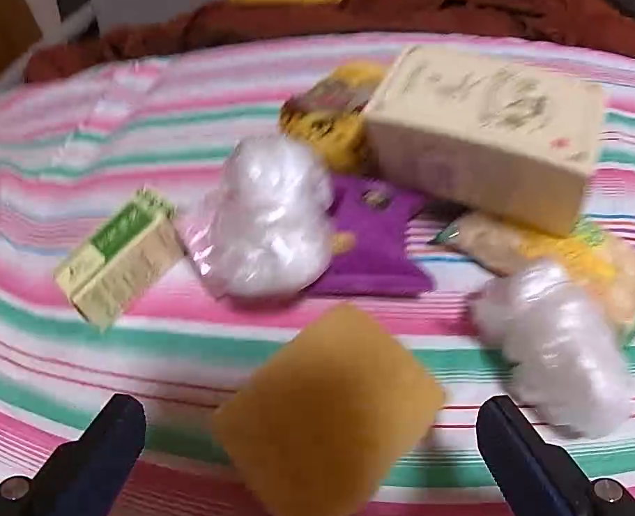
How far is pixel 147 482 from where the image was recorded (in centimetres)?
14.8

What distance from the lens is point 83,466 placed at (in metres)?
0.070

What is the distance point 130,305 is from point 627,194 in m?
0.287

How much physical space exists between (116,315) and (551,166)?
20.8 cm

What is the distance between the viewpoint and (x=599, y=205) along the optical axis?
203 millimetres

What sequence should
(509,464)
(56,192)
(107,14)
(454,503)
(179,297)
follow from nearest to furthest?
(509,464)
(454,503)
(179,297)
(56,192)
(107,14)

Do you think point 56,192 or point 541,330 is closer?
point 541,330

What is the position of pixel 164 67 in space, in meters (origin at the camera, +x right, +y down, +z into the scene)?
(-0.156, -0.197, 0.392)

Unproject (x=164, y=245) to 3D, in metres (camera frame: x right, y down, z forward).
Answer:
(-0.077, -0.007, 0.208)

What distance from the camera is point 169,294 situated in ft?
0.682

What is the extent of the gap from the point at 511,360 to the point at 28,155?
0.419m

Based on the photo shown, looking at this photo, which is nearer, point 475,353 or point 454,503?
point 454,503

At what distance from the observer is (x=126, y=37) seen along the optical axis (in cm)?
49.0

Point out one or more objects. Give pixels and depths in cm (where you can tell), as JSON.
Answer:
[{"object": "tan square sponge", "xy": [334, 429]}, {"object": "purple packet", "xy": [376, 241], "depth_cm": 17.5}, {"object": "big cream box", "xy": [487, 143], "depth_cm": 14.9}, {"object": "small green box", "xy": [118, 262], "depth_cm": 18.8}]

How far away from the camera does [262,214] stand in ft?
0.514

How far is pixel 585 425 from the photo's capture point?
0.409 ft

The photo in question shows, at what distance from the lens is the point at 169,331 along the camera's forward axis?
194 mm

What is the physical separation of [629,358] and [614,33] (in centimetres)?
47.5
